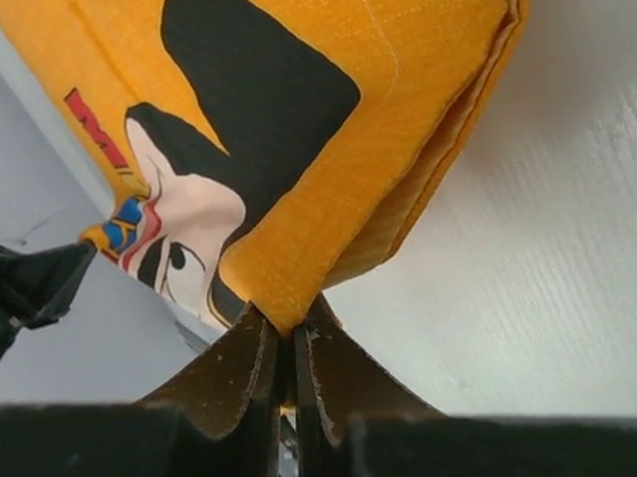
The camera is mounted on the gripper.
- the surface at column 630, row 151/the surface at column 381, row 296 farther from lens: surface at column 381, row 296
- viewer distance to the surface at column 608, row 400 (centimetres): 18.3
- distance the surface at column 608, row 400 to the surface at column 537, row 35 (centimetres): 11.8
- the surface at column 75, row 44 depth estimate (centimetres): 38.3
- depth reading for the surface at column 435, row 150 (centimetres): 13.4
